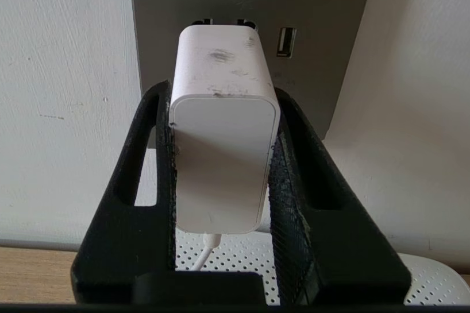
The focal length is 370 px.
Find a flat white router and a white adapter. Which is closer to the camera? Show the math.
Flat white router: at (436, 283), depth ≈ 19.7 cm
White adapter: at (224, 158), depth ≈ 11.1 cm
Compare the depths: 11.1 < 19.7
Closer: white adapter
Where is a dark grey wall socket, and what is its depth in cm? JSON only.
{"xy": [322, 42], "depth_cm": 14.0}
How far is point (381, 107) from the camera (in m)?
0.165
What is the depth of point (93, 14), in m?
0.149
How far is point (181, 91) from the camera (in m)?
0.101
